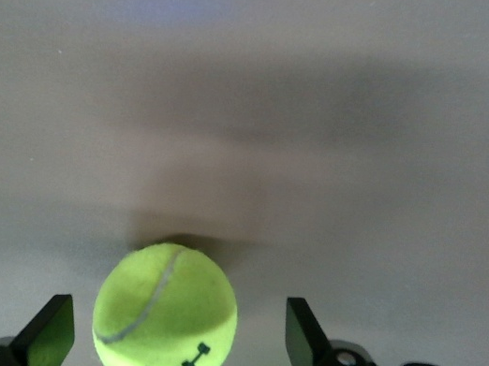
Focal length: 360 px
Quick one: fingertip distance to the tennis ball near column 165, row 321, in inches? 1.0
